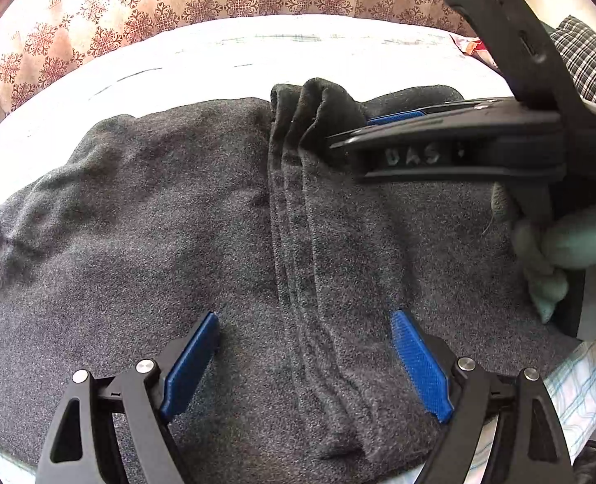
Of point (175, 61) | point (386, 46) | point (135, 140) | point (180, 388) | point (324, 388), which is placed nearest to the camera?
point (180, 388)

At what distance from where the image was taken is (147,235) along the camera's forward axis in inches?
4.87

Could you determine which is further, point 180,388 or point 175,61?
point 175,61

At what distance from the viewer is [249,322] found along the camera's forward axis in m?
0.11

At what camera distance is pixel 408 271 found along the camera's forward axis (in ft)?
0.41

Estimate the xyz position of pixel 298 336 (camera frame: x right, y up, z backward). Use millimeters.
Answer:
(0, -41, -106)

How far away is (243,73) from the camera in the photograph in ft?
0.81

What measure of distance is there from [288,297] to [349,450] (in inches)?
2.94

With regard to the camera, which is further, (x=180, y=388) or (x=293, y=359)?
(x=293, y=359)

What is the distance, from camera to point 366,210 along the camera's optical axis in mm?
134

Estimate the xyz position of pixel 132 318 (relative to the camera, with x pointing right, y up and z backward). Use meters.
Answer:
(-0.082, -0.037, -0.102)

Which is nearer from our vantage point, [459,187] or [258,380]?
[258,380]

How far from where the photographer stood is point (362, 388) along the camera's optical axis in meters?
0.09

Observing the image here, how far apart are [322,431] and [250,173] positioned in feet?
0.45

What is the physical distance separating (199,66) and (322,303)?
0.34 meters

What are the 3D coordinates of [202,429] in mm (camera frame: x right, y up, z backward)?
(-43, -83, -84)

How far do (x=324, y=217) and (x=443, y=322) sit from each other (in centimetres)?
8.4

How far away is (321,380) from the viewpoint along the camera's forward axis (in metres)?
0.09

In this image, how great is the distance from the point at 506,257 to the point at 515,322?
46 mm

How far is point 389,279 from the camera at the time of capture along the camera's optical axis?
11.9 centimetres

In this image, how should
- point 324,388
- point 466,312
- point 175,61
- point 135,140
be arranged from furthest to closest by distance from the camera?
point 175,61
point 135,140
point 466,312
point 324,388

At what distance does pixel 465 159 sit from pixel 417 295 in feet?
0.25

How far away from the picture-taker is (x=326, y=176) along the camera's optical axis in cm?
13.6
